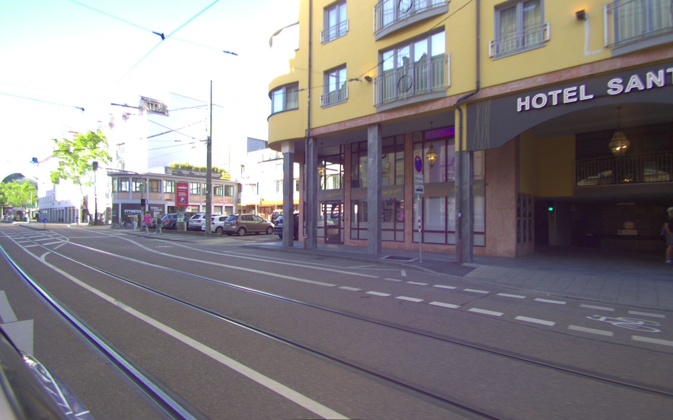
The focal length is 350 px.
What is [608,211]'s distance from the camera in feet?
81.9

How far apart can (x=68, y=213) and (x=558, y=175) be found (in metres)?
93.4

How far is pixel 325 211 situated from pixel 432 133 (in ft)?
22.0

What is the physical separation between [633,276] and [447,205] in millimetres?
6569

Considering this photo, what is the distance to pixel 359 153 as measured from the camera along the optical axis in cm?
1747

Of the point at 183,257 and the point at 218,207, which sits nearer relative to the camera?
the point at 183,257

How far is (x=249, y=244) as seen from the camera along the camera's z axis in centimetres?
1958

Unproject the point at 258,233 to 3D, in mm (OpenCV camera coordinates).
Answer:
(-5526, 1822, 26563)

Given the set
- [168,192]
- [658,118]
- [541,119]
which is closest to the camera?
[541,119]

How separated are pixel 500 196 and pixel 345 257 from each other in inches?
243

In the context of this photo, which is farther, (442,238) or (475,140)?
(442,238)

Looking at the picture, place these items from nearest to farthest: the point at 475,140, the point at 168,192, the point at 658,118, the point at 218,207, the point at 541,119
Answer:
the point at 541,119 < the point at 475,140 < the point at 658,118 < the point at 168,192 < the point at 218,207

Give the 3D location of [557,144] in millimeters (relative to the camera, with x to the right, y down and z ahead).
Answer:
(9881, -2726, 15242)

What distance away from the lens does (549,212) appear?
18.4m

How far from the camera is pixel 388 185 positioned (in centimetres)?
1609

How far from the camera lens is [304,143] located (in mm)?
17562

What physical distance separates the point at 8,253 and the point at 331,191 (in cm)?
1407

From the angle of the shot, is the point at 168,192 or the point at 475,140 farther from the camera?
the point at 168,192

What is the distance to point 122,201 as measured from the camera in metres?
42.3

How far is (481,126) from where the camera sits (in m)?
10.6

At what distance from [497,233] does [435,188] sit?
2.97 m

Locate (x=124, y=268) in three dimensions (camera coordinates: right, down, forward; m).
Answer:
(-6.06, 1.71, 10.27)

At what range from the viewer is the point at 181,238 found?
2541 centimetres
